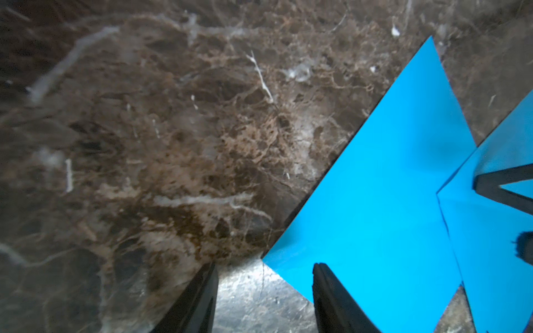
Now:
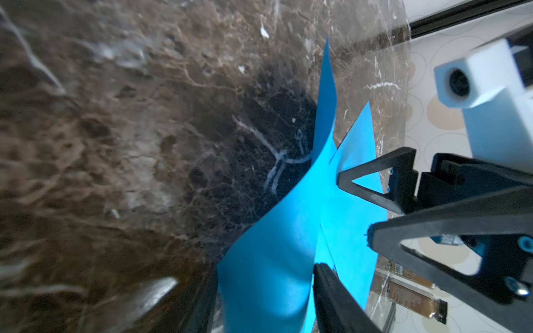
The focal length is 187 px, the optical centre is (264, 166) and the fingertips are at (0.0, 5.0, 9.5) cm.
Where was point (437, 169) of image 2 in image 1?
out of view
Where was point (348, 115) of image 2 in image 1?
[496, 102]
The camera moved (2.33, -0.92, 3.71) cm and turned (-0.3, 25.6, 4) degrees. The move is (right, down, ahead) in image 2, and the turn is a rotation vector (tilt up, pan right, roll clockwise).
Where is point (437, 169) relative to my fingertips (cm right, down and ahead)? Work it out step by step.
Same point in image 1: out of view, so can't triangulate
Depth ≈ 16.4 cm
Right of the camera = (x - centre x) × depth / focal length = (437 - 264) × 16.4 / 187 = 15.2 cm
Down from the camera = (y - centre y) × depth / focal length = (169 - 166) × 16.4 / 187 = 0.3 cm
From the fingertips = (right, down, depth) - fingertips = (15.2, 0.3, 16.4) - (0.0, 5.0, 9.5) = (15.2, -4.7, 6.9) cm
Between the fingers? no
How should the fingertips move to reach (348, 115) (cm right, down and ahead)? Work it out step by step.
Same point in image 1: (496, 102)
Lens distortion: small
With the camera's turn undone = (496, 102) rotated by (0.3, -25.6, -4) degrees = (350, 112)
Disparity in y = 112 - 115 = -3 px, too small to triangulate
Depth ≈ 22.0 cm
Right of the camera ≈ 10.0 cm
Down from the camera ≈ -5.6 cm
From the fingertips = (right, down, depth) - fingertips = (10.0, -5.6, 22.0) - (0.0, 5.0, 9.5) = (10.0, -10.6, 12.5) cm
Between the fingers? no
